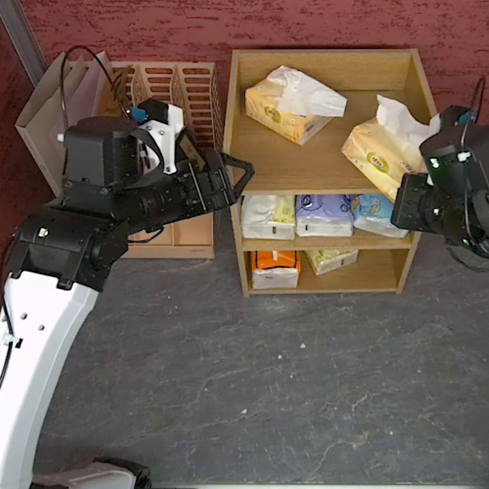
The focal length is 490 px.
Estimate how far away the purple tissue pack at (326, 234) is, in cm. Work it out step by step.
Real span ≈ 10.5 cm
Edge pixels: (296, 237), (355, 232)
Span in pixels = √((355 - 296)² + (237 - 232)²) = 59 px
Distance from the camera = focal length × real span / span in pixels = 490 × 10.5 / 59 = 87.2 cm
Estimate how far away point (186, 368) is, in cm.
91.1
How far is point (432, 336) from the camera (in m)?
0.951
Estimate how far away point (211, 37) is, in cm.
99.8
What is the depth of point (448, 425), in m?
0.852
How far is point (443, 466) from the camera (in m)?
0.807
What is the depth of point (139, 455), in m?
0.822
